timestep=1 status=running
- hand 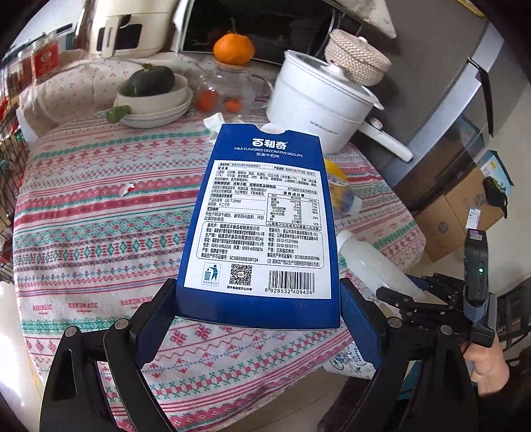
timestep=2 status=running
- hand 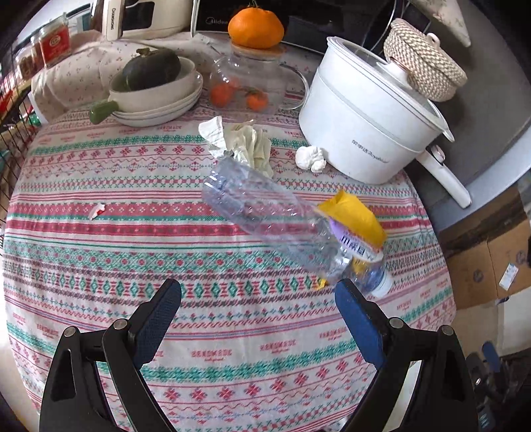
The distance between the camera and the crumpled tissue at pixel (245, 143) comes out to 0.253 m.
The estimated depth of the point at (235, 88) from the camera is 0.297 m.
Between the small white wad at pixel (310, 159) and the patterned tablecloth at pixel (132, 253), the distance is 0.267 m.
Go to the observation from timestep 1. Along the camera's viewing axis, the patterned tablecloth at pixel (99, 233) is 0.204 m out.
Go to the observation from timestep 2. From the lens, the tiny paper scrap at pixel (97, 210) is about 0.199 m away.
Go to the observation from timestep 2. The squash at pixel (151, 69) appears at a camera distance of 0.218 m.
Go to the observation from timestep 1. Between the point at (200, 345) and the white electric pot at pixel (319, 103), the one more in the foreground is the point at (200, 345).
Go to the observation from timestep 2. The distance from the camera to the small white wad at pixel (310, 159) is 0.295 m.
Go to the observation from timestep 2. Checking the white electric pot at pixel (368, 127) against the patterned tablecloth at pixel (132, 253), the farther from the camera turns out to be the white electric pot.
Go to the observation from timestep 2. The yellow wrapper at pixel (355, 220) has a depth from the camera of 0.233 m.
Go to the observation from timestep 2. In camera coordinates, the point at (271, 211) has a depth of 0.197 m.
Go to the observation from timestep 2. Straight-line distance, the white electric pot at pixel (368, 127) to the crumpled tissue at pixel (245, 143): 0.163 m.
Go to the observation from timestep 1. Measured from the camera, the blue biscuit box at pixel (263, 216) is 0.115 m away.
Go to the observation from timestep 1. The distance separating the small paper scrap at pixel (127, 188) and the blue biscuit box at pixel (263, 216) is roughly 0.245 m.
